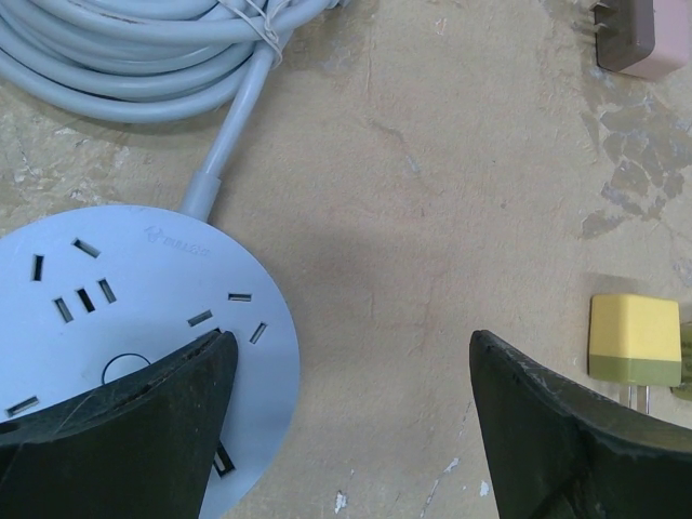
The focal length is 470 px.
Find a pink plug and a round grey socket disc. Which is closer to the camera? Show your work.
Pink plug: at (644, 31), depth ≈ 24.4 cm
Round grey socket disc: at (71, 303), depth ≈ 13.7 cm
Compare the depths: 13.7 < 24.4
Closer to the camera: round grey socket disc
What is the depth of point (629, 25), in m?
0.248
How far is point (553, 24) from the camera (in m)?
0.255
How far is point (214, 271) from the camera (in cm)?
15.3
